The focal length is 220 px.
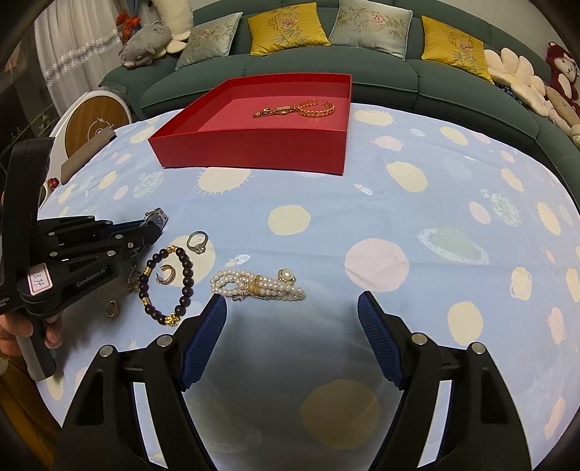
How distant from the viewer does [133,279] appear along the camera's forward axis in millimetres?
163

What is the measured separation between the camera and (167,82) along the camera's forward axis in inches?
33.49

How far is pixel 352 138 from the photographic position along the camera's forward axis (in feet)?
0.826

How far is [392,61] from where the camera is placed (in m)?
0.637

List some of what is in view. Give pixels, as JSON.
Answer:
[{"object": "pearl bracelet", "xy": [257, 283]}]

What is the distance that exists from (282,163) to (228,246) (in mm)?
100

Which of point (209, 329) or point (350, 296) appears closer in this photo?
point (209, 329)

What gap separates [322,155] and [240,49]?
1.359 meters

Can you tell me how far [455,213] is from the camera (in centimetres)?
16.9

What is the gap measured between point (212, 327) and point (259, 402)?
0.195 feet

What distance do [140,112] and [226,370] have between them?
4.737 feet

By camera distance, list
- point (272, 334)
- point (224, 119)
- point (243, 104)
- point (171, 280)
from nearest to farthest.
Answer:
point (272, 334) < point (171, 280) < point (224, 119) < point (243, 104)

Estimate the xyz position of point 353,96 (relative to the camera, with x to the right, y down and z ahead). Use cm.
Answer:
(24.3, -53.3, 71.4)

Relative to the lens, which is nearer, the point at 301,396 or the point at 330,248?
the point at 301,396

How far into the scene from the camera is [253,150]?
0.210 metres

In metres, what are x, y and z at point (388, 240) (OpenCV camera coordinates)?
(0.076, 0.004, 0.162)

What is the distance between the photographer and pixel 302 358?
0.392 feet

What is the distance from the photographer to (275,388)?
109mm
